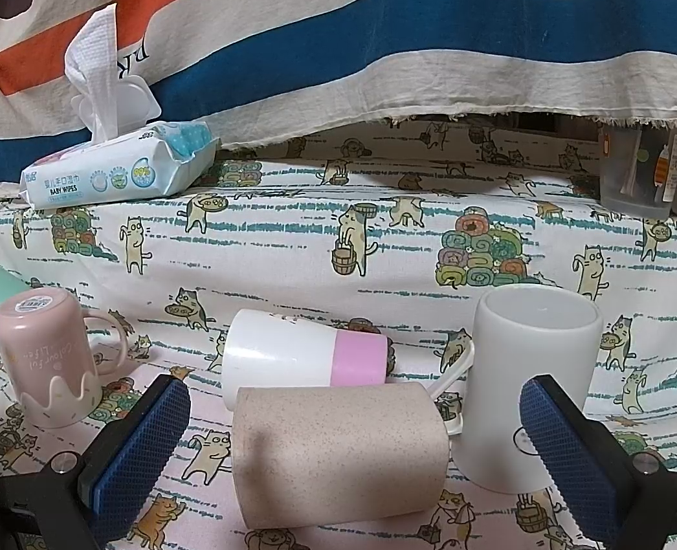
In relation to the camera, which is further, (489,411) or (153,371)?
(153,371)

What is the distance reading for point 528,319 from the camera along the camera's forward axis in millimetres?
183

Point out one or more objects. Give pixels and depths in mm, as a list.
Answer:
- speckled beige cup [340, 457]: 166 mm
- white-and-pink cup [305, 353]: 252 mm
- white mug [521, 354]: 178 mm

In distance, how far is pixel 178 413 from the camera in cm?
10.4

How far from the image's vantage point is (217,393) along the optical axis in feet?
1.006

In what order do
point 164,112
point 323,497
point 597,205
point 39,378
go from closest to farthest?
point 323,497
point 39,378
point 597,205
point 164,112

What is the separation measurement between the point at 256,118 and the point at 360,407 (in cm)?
29.6

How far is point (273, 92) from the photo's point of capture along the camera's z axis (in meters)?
0.342

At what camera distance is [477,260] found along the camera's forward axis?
290 millimetres

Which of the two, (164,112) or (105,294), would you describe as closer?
(105,294)

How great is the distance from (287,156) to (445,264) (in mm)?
244

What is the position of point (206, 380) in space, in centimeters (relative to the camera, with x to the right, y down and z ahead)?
(-11.5, 9.1, 32.2)

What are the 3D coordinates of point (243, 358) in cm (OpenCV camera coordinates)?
(-6.2, 5.4, 25.0)

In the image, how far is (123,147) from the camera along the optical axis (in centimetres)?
30.9

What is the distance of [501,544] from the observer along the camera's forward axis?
0.535 ft

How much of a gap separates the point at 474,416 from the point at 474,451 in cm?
2.4

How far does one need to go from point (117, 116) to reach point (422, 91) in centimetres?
30.6

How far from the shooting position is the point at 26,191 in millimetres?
332
